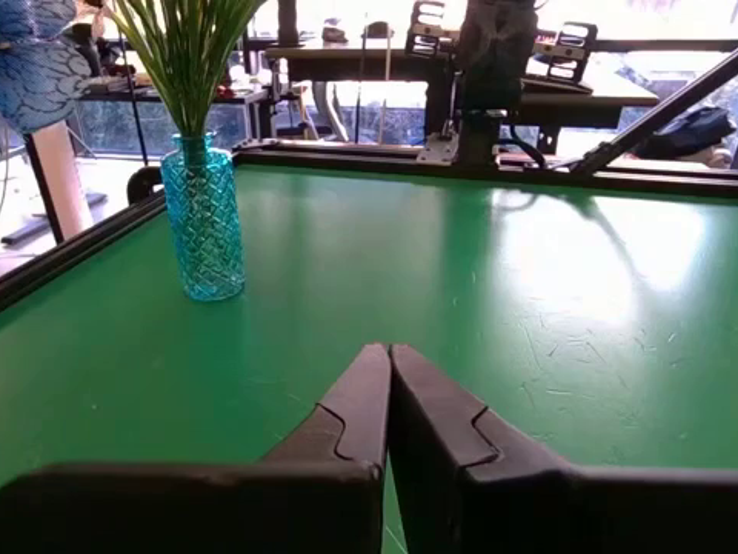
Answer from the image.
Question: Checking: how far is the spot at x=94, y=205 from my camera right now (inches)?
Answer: 119.9 inches

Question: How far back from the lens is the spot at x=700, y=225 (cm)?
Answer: 57.4 centimetres

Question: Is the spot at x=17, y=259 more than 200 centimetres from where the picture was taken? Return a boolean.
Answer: true

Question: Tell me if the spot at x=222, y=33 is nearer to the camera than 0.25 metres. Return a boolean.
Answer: false

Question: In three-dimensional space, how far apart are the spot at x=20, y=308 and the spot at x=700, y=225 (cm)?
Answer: 68.9 centimetres

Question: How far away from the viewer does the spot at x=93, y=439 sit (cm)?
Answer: 27.7 centimetres

